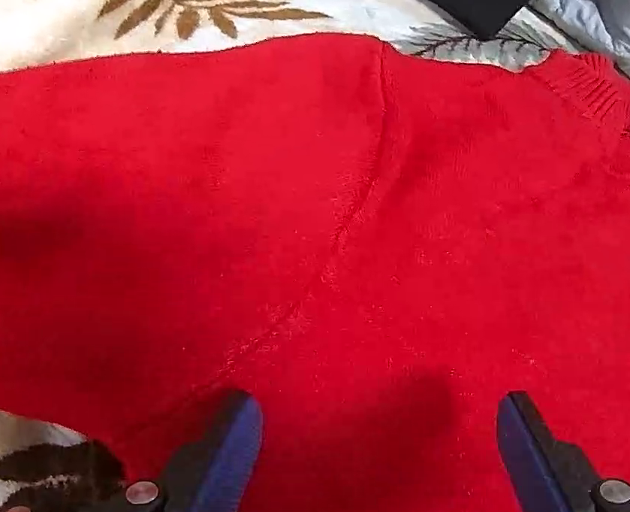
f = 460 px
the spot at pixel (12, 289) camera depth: 11.4 centimeters
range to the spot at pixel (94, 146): 13.9 centimeters
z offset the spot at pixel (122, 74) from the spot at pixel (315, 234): 2.1 centimeters
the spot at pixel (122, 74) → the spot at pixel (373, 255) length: 11.6 centimeters
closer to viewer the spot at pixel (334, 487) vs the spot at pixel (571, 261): the spot at pixel (334, 487)
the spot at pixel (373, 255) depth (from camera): 13.9 centimeters
